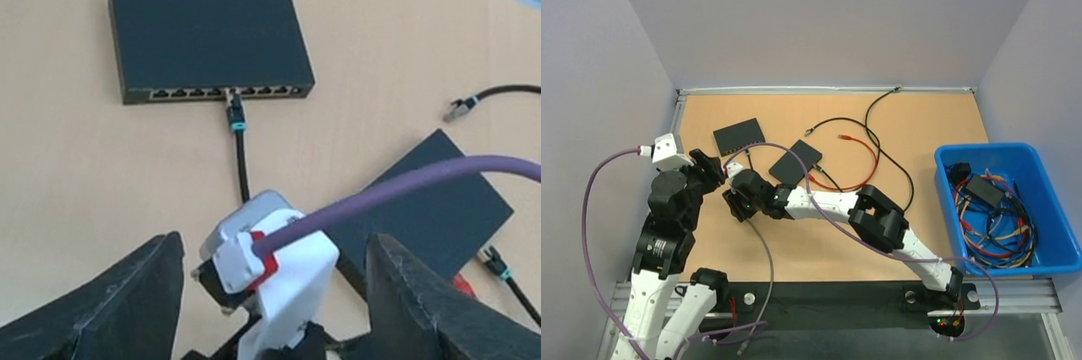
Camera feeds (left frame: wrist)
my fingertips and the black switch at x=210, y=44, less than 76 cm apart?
Yes
